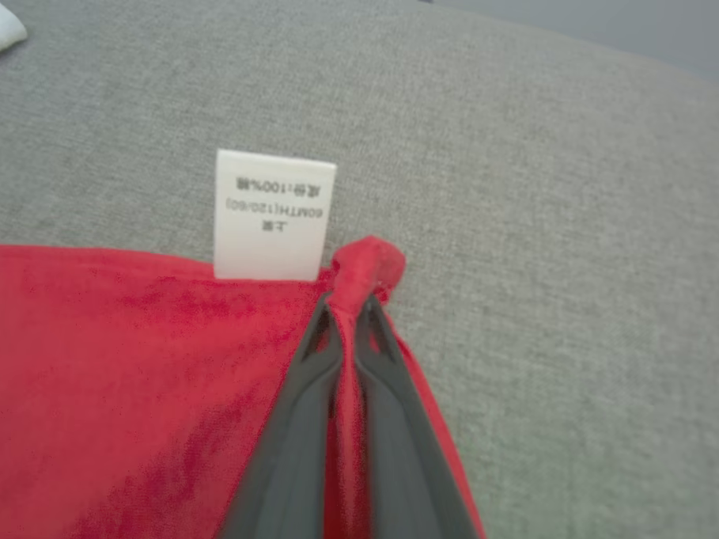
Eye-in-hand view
- Would a 1.4 centimeters slot accommodate the care label widthwise? True or false?
- False.
- please estimate depth for the care label
Report lengths in cm. Tell me briefly.
- From where the picture was taken, the care label is about 8.6 centimeters away.
